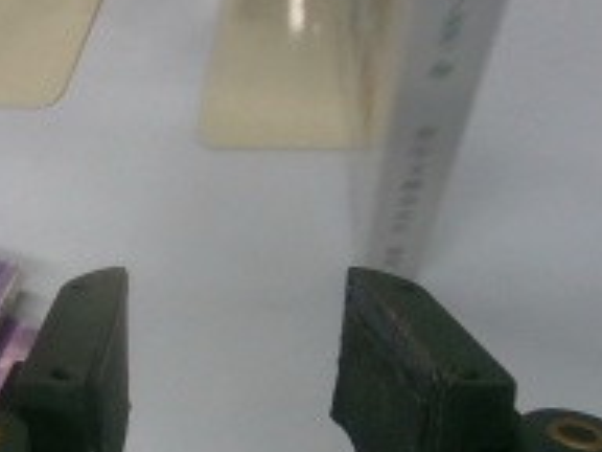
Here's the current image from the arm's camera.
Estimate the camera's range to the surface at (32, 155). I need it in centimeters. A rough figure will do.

26 cm or so.

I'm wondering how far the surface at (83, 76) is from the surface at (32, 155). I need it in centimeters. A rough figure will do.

4 cm or so.

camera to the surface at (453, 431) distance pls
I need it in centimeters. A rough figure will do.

Estimated at 7 cm.

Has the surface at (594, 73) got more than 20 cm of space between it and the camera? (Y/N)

Y

